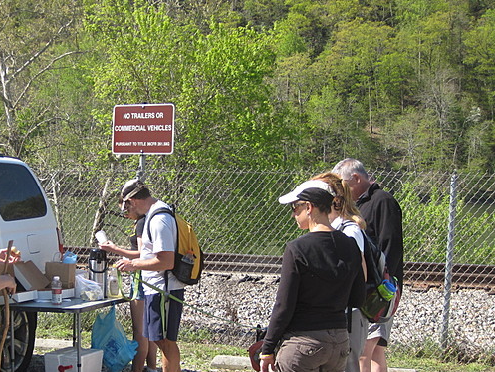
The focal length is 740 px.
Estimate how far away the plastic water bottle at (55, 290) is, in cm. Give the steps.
Endpoints: (56, 276), (56, 304)
True span: about 25.0 cm
Apparent span = 304 - 276 = 28 px
Depth = focal length * true span / apparent span = 740 * 25.0 / 28 = 660.7 cm
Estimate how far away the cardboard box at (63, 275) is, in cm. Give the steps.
Endpoints: (45, 274), (75, 274)
True span: about 27.3 cm
Apparent span = 75 - 45 = 30 px
Depth = focal length * true span / apparent span = 740 * 27.3 / 30 = 673.4 cm
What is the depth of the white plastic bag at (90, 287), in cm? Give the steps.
Endpoints: (74, 291), (102, 291)
True span: about 26.4 cm
Apparent span = 102 - 74 = 28 px
Depth = focal length * true span / apparent span = 740 * 26.4 / 28 = 697.7 cm
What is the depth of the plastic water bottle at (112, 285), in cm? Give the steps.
Endpoints: (112, 267), (113, 299)
True span: about 29.7 cm
Apparent span = sqrt((113 - 112)^2 + (299 - 267)^2) = 32 px
Depth = focal length * true span / apparent span = 740 * 29.7 / 32 = 686.8 cm
